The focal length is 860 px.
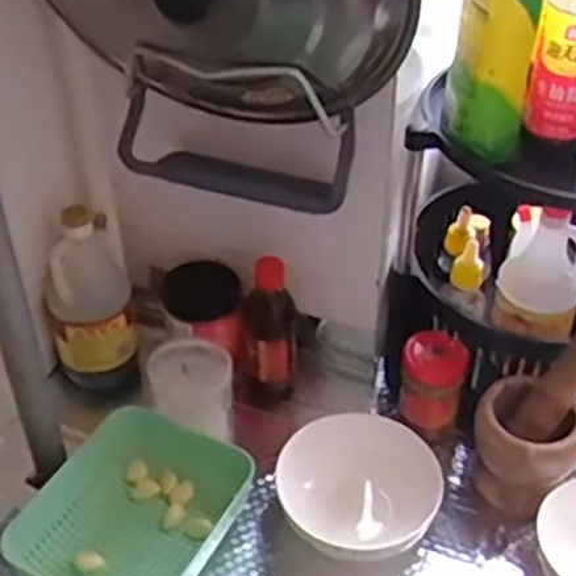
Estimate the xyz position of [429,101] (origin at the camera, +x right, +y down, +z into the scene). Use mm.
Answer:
(134, -176, 806)

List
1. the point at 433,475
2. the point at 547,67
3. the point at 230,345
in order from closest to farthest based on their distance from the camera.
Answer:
the point at 547,67 < the point at 433,475 < the point at 230,345

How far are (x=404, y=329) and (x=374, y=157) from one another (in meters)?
0.226

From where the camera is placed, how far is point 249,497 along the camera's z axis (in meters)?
0.854

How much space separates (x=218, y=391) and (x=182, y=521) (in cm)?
13.8

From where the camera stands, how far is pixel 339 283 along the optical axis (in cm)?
92.0

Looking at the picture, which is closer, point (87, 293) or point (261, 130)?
point (261, 130)

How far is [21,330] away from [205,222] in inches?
9.82

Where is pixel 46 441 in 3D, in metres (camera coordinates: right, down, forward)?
(-0.231, 0.147, 0.844)

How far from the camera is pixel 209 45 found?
2.245ft

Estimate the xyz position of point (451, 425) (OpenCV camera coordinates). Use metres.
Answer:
(0.175, 0.146, 0.918)

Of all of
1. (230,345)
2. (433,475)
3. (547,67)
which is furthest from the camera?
(230,345)

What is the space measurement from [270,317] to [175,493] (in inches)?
7.79

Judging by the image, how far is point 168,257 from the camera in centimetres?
99.3

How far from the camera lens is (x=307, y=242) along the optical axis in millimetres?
899

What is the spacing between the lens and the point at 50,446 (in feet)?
2.792

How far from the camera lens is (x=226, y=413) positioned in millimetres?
900

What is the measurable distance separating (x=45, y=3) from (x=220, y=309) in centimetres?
50.6

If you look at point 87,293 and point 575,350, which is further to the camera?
point 87,293

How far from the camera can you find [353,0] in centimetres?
67.3

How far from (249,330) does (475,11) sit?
401 mm

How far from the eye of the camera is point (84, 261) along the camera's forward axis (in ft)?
2.916

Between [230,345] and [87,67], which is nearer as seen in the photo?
[87,67]
